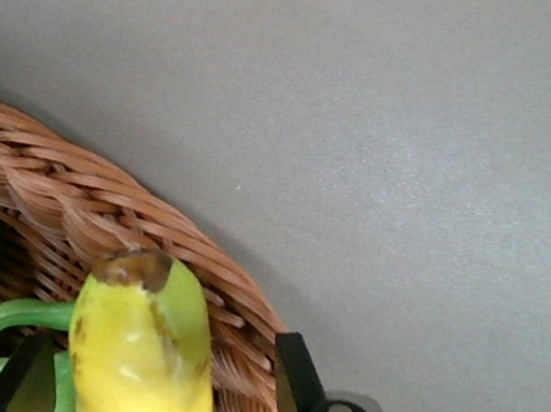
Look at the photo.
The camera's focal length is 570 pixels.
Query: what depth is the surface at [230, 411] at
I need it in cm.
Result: About 19.5 centimetres.
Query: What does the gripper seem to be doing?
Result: It seems to be picking up the yellow item from the basket or placing it there.
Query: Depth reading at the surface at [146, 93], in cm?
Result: Around 21.4 centimetres.
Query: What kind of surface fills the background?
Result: A plain grey surface
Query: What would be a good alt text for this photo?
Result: A yellow-green, banana-like item with a brown tip sits in a brown wicker basket beside something green.
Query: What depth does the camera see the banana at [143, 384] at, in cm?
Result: Its depth is about 13.8 centimetres.
